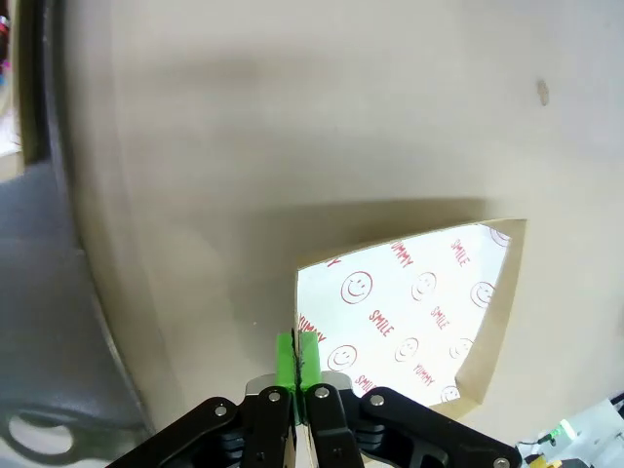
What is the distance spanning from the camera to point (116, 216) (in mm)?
164

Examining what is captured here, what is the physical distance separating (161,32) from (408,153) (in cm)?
13.4

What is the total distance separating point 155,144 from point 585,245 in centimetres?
29.2

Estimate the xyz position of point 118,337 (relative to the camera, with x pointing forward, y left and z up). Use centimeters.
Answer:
(19.2, 12.0, -6.2)

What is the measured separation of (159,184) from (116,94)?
0.051 meters

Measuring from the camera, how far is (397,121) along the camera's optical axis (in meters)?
0.163

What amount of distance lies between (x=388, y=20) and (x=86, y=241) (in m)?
0.193

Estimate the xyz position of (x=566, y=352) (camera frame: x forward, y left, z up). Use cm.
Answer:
(25.4, -23.7, -10.5)

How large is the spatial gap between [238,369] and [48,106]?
18.9 cm

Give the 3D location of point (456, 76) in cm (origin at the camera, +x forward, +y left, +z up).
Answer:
(15.7, -7.4, 8.3)

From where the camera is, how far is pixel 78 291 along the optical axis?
6.91 inches

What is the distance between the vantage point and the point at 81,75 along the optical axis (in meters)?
0.134

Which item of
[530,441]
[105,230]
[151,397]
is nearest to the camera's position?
[105,230]

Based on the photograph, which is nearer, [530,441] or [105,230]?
[105,230]

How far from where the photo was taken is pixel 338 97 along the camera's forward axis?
15.6 cm

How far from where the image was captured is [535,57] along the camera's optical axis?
0.155 m

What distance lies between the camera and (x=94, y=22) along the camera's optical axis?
0.124 meters

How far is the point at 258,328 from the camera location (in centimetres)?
20.0

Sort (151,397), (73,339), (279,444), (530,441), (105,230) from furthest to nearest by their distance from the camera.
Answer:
(530,441), (151,397), (73,339), (105,230), (279,444)

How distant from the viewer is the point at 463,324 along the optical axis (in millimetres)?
200

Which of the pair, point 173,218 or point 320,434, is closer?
point 320,434

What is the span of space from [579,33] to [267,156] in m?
0.215

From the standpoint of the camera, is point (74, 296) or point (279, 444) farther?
point (74, 296)
